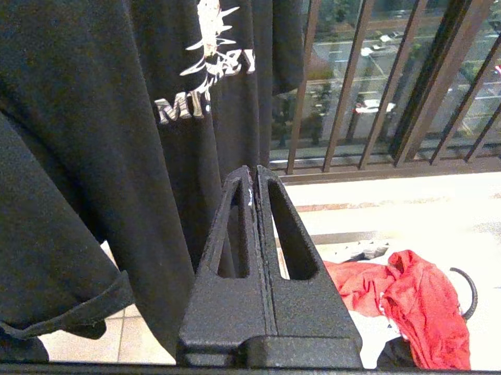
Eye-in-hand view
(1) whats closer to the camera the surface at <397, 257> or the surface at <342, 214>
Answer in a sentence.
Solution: It's the surface at <397, 257>.
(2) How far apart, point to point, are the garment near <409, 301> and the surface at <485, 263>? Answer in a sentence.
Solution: It comes to 733 mm.
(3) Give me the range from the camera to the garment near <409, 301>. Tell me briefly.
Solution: Maybe 822 mm.
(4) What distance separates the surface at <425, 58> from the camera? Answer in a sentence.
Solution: The depth is 984 mm.
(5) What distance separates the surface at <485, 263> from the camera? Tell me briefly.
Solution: Somewhere near 1354 mm.
